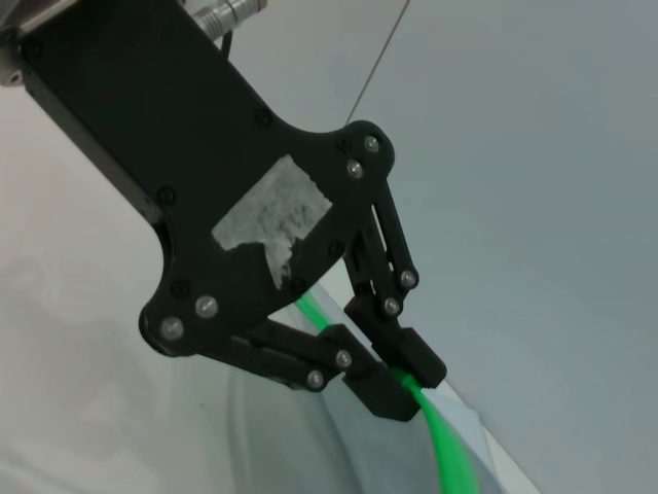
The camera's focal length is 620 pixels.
Estimate the depth separation of pixel (583, 32) relative to pixel (154, 363). Give it in inches. Tell me briefly.
Estimated 2.6 in.
